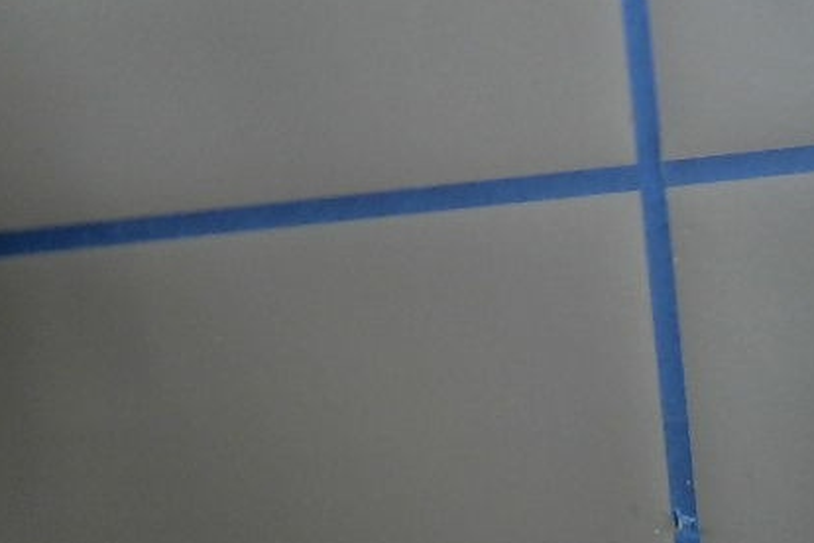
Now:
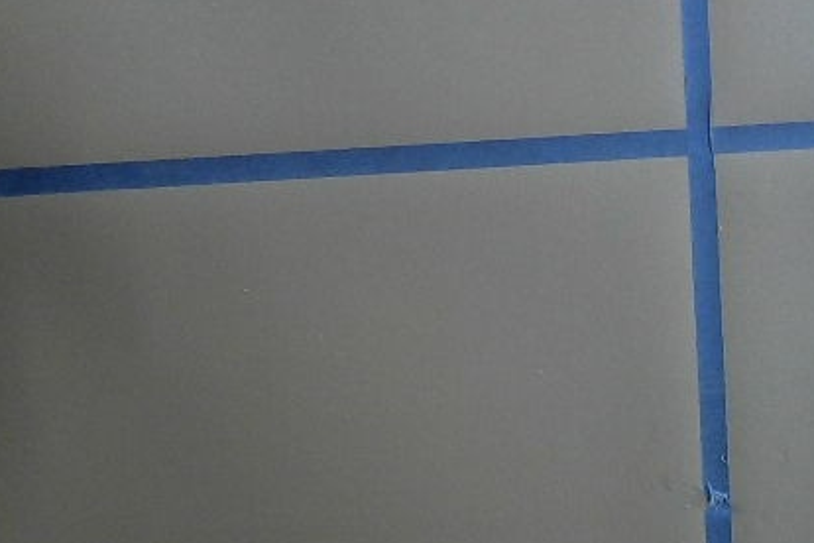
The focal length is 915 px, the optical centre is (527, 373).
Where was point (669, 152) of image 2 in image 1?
[621, 188]
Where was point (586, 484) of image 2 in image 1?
[556, 513]
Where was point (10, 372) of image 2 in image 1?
[7, 425]
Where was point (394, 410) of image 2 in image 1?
[367, 447]
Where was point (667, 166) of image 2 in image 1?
[620, 201]
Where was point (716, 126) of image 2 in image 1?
[666, 161]
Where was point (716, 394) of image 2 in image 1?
[679, 420]
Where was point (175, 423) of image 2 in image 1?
[162, 467]
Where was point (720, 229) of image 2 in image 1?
[675, 259]
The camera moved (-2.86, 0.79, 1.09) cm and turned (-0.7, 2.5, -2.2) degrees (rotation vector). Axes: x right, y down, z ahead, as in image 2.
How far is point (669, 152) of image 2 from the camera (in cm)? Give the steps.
Same point in image 1: (621, 188)
Lens distortion: small
With the camera's turn undone = (621, 188) rotated by (0.7, -2.5, 2.2) degrees = (588, 180)
Disparity in x = 588 - 669 = -81 px
Pixels from centre = 588 - 527 = 61 px
Depth = (focal length * move right - pixels from centre * move ahead) / disparity = (915 * (-2.86) - 61 * 1.09) / (-81) = (-2616.9 - 66.49) / (-81) = -2683.39 / (-81) = 33.1 cm
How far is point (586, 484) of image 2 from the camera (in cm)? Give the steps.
Same point in image 1: (556, 513)
Lens distortion: small
With the camera's turn undone = (556, 513) rotated by (0.7, -2.5, 2.2) degrees = (511, 502)
Disparity in x = 511 - 586 = -75 px
Pixels from centre = 511 - 527 = -16 px
Depth = (focal length * move right - pixels from centre * move ahead) / disparity = (915 * (-2.86) - (-16) * 1.09) / (-75) = (-2616.9 - (-17.44)) / (-75) = -2599.46 / (-75) = 34.7 cm
